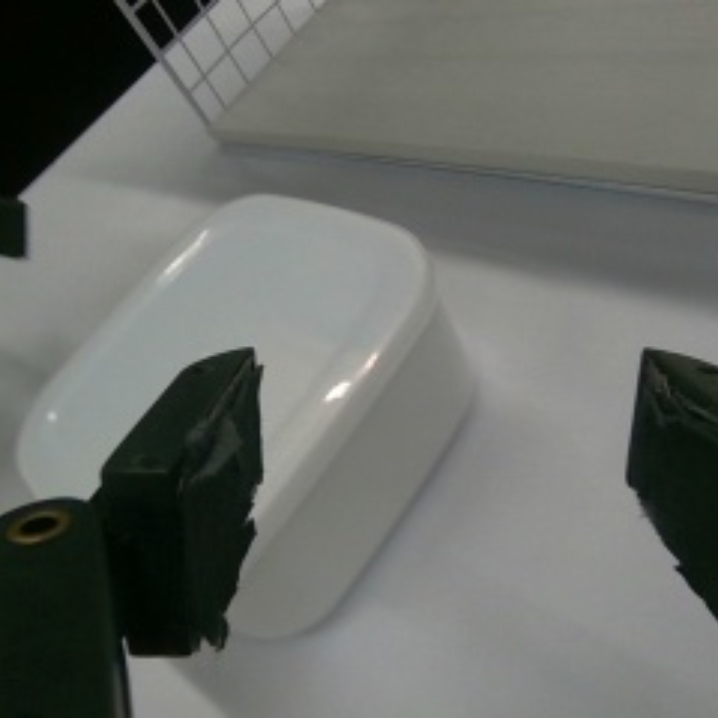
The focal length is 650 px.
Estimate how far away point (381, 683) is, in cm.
18.3
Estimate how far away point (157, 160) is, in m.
0.423
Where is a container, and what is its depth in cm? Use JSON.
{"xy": [318, 450], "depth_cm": 16.4}
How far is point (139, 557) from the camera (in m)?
0.072
